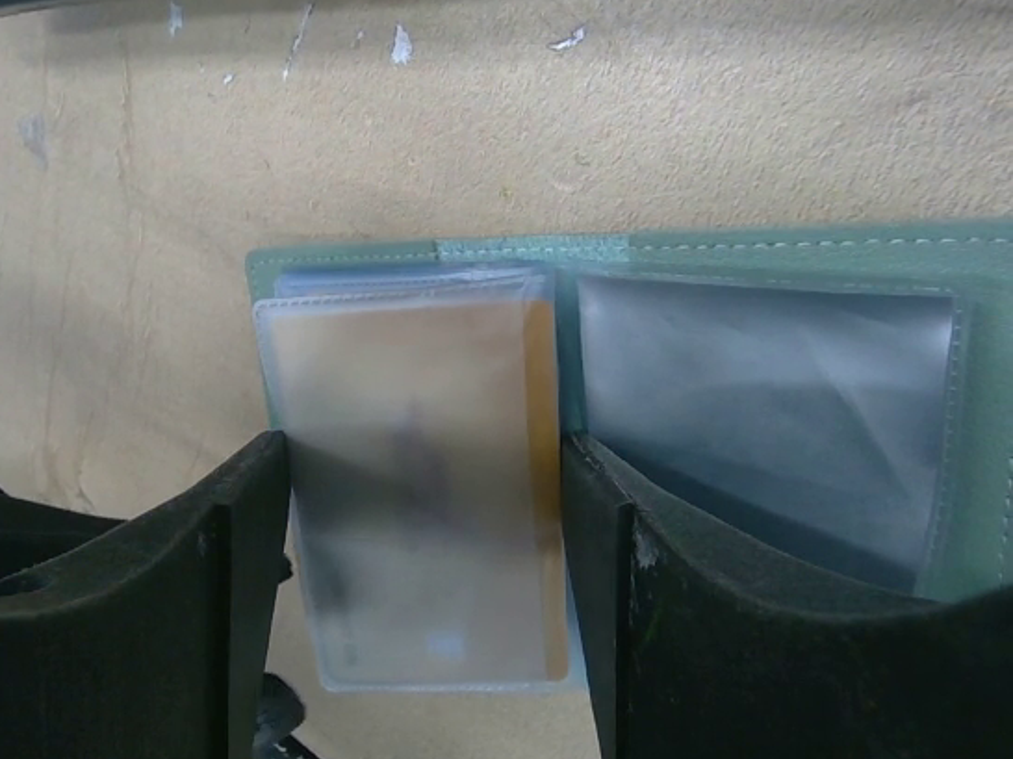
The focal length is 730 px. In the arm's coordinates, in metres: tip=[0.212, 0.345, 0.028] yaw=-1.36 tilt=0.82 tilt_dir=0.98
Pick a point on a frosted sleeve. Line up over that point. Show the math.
Frosted sleeve: pixel (401, 472)
Where the gripper would land: (426, 447)
Gap right in the image ≈ 0.001 m
Gap up in the image ≈ -0.002 m
Image right, in the arm's axes = (cos(yaw), sin(yaw)) = (cos(-1.36), sin(-1.36)) = (0.209, -0.978)
Image up, in the arm's axes = (-sin(yaw), cos(yaw)) = (0.978, 0.209)
Move = gap right * image right + gap up * image up = 0.001 * (0.209, -0.978) + (-0.002) * (0.978, 0.209) = (-0.002, -0.001) m
Target = tip + move = (0.212, 0.345) + (-0.002, -0.001) = (0.210, 0.344) m
Distance to move = sqrt((-0.002)^2 + (-0.001)^2) = 0.002 m
Already lined up (within 0.02 m)? 0.002 < 0.02, so yes
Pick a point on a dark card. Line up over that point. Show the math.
Dark card: pixel (754, 416)
Where the gripper would land: (426, 447)
Gap right in the image ≈ 0.059 m
Gap up in the image ≈ 0.016 m
Image right, in the arm's axes = (cos(yaw), sin(yaw)) = (cos(-1.36), sin(-1.36)) = (0.209, -0.978)
Image up, in the arm's axes = (-sin(yaw), cos(yaw)) = (0.978, 0.209)
Move = gap right * image right + gap up * image up = 0.059 * (0.209, -0.978) + 0.016 * (0.978, 0.209) = (0.028, -0.054) m
Target = tip + move = (0.212, 0.345) + (0.028, -0.054) = (0.240, 0.291) m
Distance to move = sqrt(0.028^2 + (-0.054)^2) = 0.061 m
Already lined up (within 0.02 m)? 0.061 >= 0.02, so no
